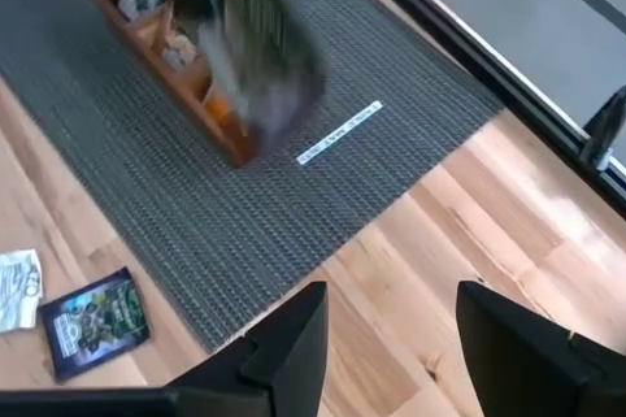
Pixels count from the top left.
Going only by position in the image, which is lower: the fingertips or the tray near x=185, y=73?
the fingertips
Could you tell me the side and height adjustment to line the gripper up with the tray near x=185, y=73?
left by 162 mm and up by 51 mm
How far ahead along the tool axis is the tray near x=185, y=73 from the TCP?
294 mm
